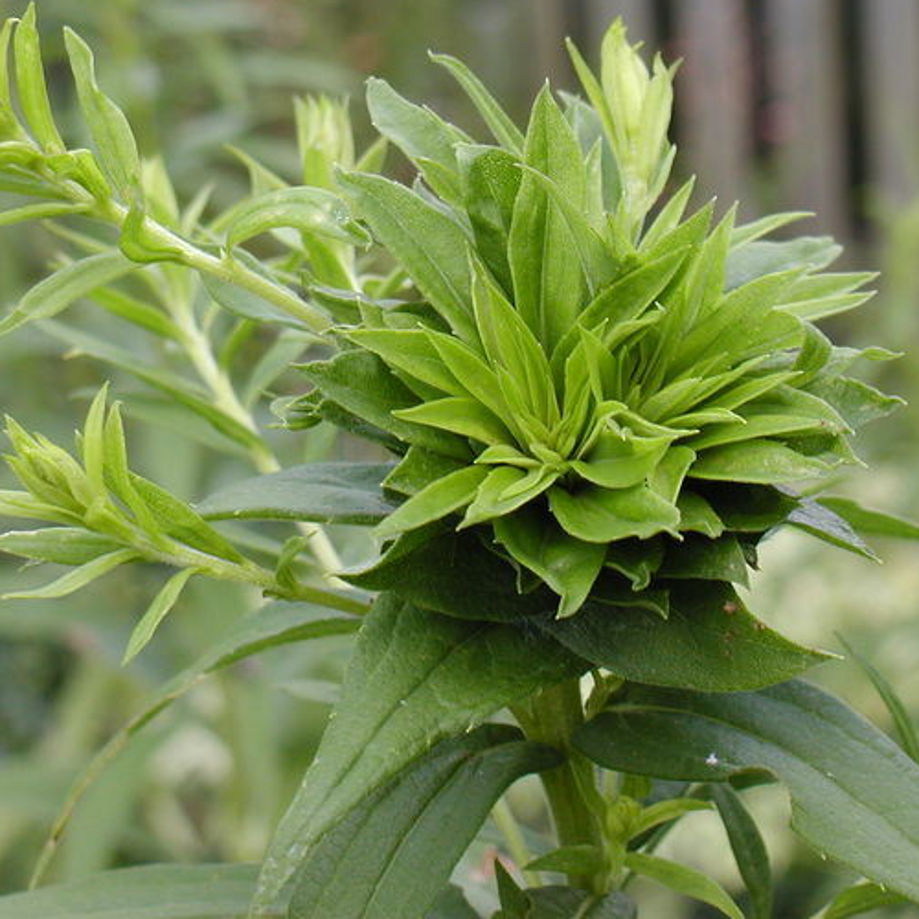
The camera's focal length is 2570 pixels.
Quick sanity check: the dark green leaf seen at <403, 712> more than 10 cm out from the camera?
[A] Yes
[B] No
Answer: [A] Yes
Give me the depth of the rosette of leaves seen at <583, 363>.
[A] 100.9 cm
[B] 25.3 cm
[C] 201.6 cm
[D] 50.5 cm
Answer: [B] 25.3 cm
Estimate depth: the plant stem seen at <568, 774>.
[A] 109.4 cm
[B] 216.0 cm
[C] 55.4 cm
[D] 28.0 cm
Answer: [D] 28.0 cm
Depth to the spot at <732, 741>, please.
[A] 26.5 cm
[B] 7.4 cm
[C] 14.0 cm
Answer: [A] 26.5 cm
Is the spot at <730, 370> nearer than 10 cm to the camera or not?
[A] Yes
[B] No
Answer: [B] No
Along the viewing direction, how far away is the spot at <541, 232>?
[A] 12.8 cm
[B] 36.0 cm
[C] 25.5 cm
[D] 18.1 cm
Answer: [C] 25.5 cm
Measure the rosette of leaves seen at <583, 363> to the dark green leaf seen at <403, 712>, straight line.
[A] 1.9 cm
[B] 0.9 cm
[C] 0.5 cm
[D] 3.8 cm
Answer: [D] 3.8 cm
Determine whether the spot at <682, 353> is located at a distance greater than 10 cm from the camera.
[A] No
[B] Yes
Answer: [B] Yes
